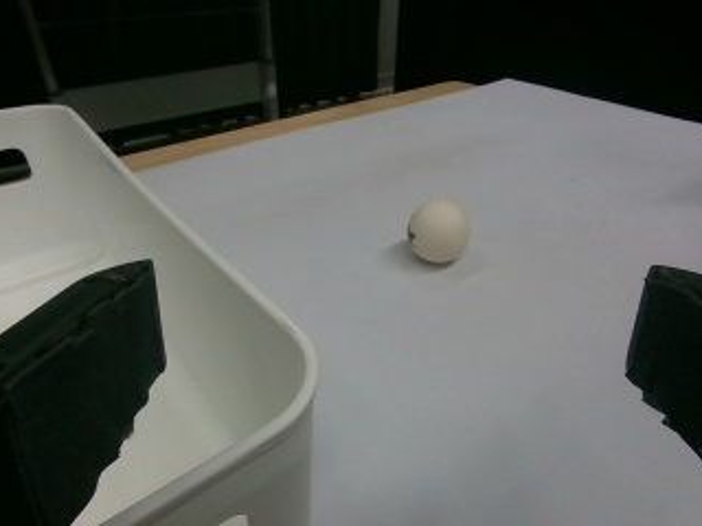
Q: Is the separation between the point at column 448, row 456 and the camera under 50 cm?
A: yes
